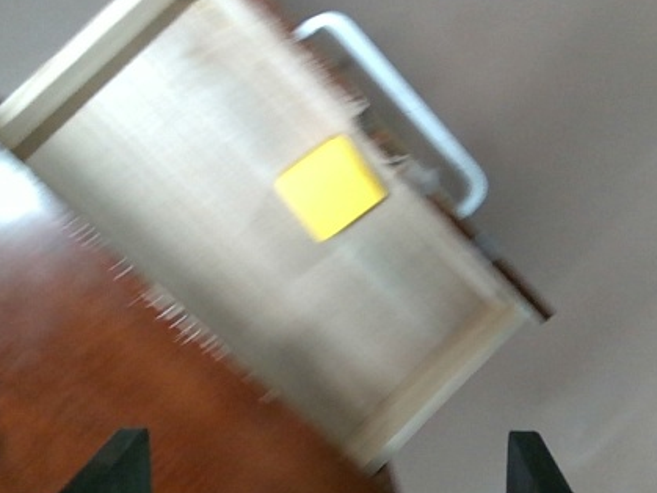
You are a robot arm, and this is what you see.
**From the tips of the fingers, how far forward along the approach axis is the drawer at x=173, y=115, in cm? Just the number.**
25.0

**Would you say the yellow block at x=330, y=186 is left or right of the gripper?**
left

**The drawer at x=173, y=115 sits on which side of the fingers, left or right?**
left

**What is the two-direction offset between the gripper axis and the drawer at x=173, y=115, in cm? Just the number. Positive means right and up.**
(-12.0, 10.7)

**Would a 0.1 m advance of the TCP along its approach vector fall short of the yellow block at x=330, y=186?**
yes

